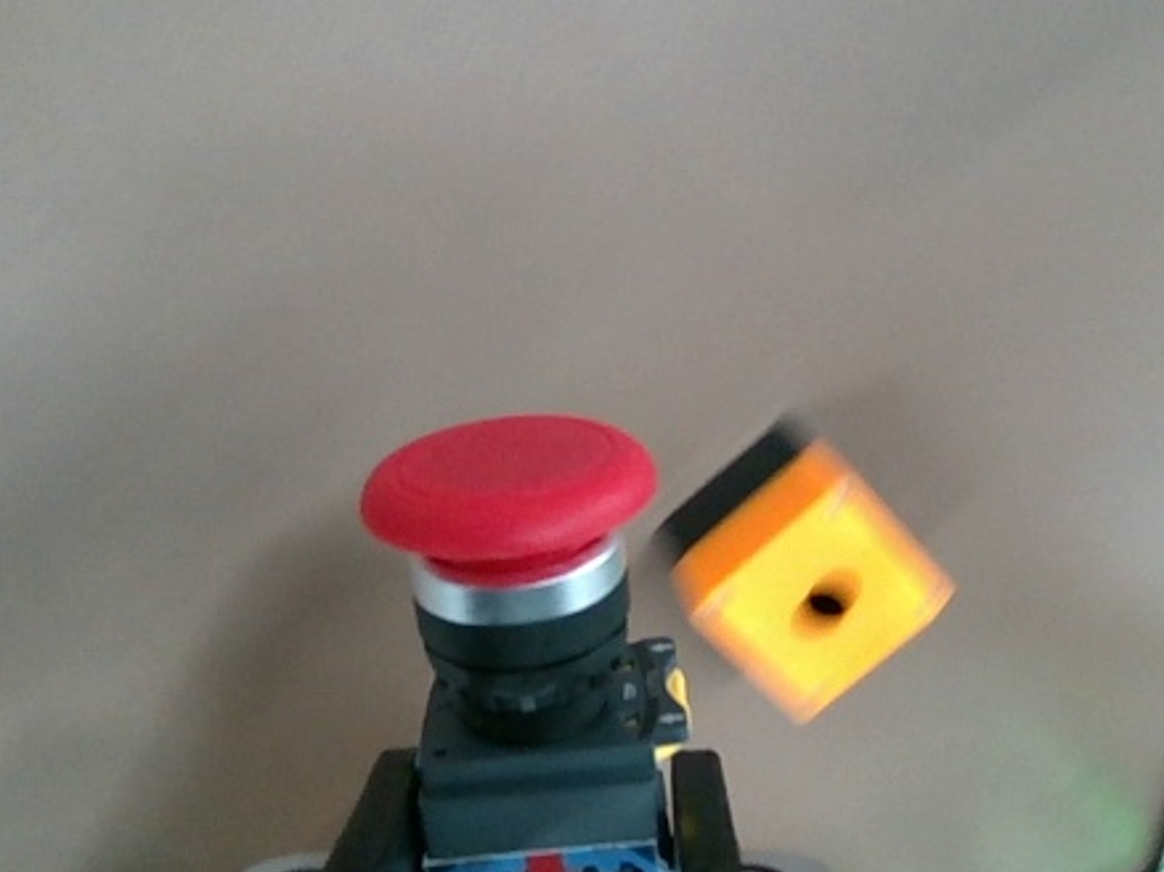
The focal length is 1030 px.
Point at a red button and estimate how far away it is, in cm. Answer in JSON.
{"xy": [507, 502], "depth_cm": 13.1}
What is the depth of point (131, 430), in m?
0.377
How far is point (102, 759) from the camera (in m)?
0.429
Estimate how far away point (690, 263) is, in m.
0.395
